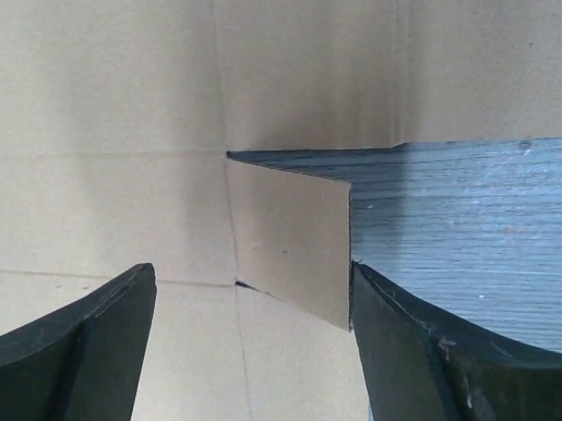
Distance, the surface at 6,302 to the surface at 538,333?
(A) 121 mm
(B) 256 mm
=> (B) 256 mm
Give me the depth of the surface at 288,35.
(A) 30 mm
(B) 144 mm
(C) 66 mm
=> (B) 144 mm
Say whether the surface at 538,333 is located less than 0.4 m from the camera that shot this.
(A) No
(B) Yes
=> (B) Yes
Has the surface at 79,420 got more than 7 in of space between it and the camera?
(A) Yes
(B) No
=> (B) No
